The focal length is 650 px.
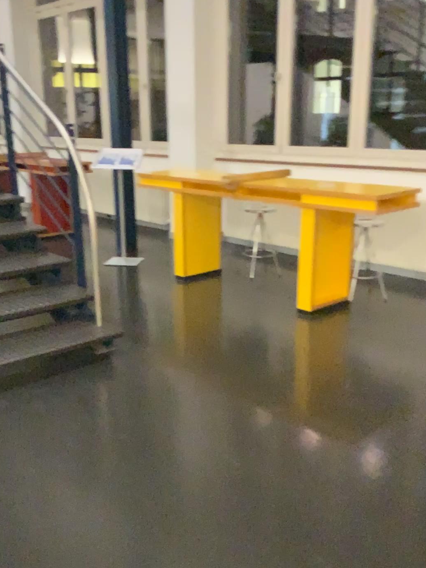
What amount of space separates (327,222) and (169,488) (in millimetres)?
2655

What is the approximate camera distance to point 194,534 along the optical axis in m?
2.22

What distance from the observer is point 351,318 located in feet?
14.7

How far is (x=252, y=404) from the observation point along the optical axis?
3.21 meters

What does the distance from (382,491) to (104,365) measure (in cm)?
183

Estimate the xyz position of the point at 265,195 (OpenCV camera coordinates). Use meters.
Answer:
(0.37, -0.64, 4.73)

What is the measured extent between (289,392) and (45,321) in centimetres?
159

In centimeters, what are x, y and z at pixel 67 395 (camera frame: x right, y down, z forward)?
(-76, 58, 335)

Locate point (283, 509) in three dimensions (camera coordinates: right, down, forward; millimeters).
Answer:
(259, 827, 2360)

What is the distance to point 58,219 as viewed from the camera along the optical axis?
4.40m

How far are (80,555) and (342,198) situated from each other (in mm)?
2952

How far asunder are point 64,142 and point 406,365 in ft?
7.76

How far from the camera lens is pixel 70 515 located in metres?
2.32

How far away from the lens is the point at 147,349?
13.0 feet

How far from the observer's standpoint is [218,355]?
384 centimetres

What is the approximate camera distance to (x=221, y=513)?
7.68ft

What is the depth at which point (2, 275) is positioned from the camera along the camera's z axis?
402cm
